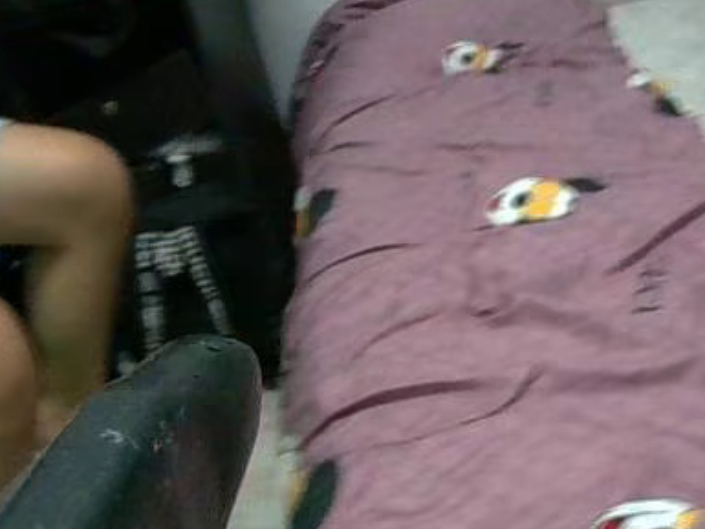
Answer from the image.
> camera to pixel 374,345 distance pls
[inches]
Close to 25.3 in.
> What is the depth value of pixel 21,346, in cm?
Roughly 65.2 cm from the viewpoint.
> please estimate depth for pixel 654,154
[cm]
The depth is 81.7 cm.
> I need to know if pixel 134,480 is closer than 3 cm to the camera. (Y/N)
N.
